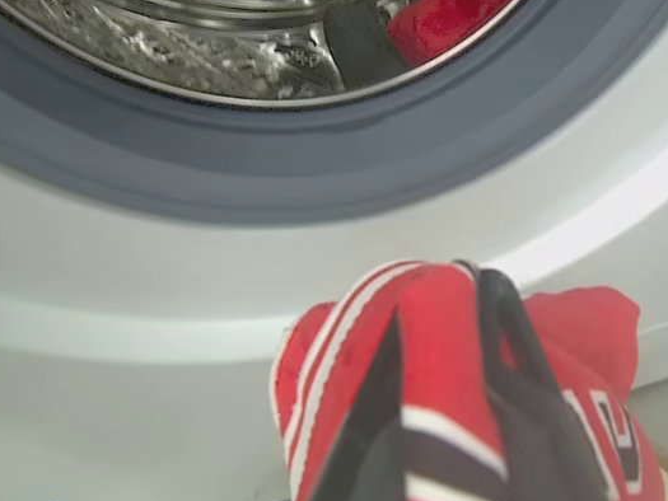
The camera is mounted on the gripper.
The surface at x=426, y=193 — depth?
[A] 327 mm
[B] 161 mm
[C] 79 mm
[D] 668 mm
[A]
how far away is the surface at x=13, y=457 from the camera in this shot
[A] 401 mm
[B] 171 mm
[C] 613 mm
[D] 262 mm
[A]
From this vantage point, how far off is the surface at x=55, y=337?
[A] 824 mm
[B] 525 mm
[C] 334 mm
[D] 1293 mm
[C]
